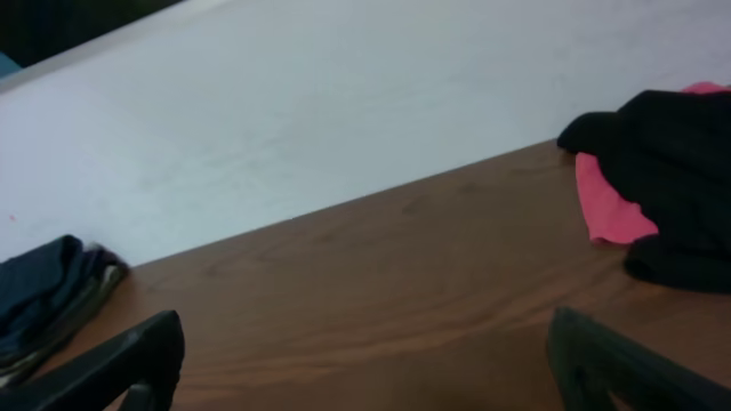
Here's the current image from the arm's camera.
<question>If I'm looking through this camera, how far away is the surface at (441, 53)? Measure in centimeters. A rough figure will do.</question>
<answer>Approximately 52 cm</answer>
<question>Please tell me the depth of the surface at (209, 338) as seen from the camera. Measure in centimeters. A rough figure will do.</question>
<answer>Approximately 43 cm</answer>
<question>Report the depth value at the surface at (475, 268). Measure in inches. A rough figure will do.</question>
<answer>Approximately 15 in</answer>
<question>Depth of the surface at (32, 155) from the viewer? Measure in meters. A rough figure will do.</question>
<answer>Approximately 0.62 m</answer>
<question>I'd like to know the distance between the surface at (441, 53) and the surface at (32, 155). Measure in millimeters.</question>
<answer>Approximately 685 mm</answer>
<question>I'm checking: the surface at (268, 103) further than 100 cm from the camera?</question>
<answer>Nope</answer>
